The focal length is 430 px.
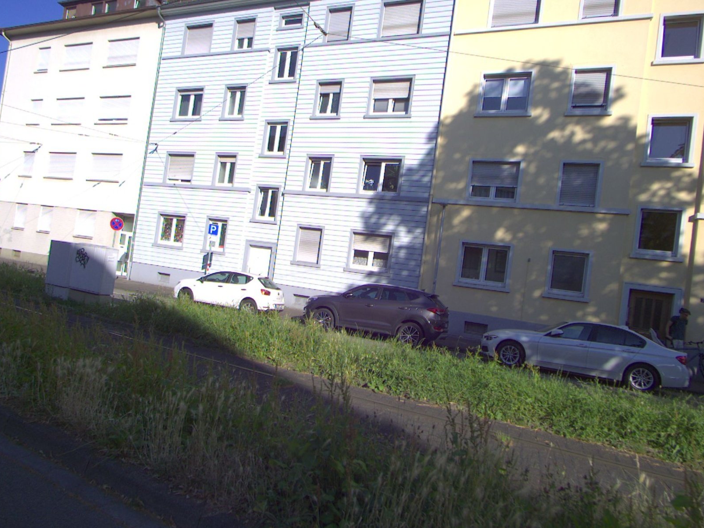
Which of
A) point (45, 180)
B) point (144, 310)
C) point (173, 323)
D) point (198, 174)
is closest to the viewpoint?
point (173, 323)

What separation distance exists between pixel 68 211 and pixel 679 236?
27600mm

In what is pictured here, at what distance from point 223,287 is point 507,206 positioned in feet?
33.5

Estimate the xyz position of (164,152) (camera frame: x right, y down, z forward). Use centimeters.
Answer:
(-933, -531, 2133)

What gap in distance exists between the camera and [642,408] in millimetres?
5541

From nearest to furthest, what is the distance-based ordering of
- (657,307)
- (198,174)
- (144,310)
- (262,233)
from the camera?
(144,310) → (657,307) → (262,233) → (198,174)

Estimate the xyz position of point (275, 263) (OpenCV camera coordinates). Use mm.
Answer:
(-3355, -2, 18767)

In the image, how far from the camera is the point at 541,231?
15.3 m

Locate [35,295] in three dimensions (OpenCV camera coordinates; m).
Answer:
(-7.90, 0.75, 10.50)

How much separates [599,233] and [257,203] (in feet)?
44.0

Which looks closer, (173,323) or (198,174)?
(173,323)

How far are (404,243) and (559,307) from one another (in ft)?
18.8

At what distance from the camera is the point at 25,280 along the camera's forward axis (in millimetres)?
11100

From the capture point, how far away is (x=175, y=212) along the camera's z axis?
20769 mm

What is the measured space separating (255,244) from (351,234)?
4.57 meters

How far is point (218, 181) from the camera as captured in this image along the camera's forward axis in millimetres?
20361

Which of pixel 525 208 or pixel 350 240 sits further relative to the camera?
pixel 350 240

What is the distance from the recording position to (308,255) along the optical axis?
18355mm

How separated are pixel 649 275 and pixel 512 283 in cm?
402

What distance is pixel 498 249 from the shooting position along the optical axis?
624 inches

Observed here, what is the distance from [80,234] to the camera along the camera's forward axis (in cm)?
2302

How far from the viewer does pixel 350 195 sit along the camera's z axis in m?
17.7

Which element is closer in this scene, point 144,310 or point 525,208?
point 144,310
